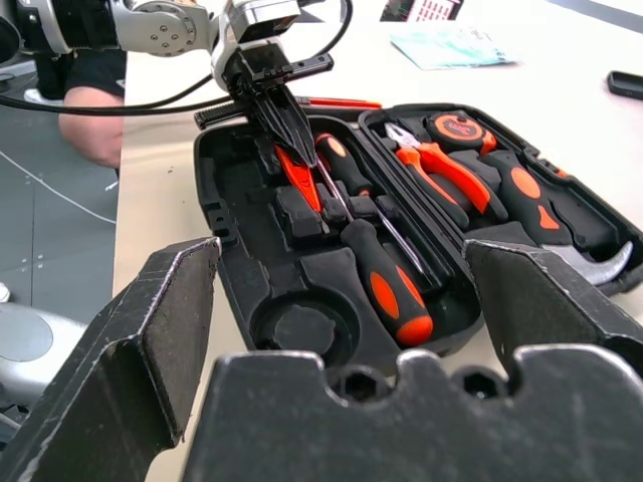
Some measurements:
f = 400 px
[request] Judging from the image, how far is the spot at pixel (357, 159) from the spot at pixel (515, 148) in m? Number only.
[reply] 0.149
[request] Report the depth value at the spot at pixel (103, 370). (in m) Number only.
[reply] 0.056
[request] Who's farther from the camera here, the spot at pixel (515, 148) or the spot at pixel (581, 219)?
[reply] spot at pixel (515, 148)
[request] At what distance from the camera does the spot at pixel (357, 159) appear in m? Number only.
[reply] 0.342
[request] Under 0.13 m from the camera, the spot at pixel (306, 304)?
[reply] no
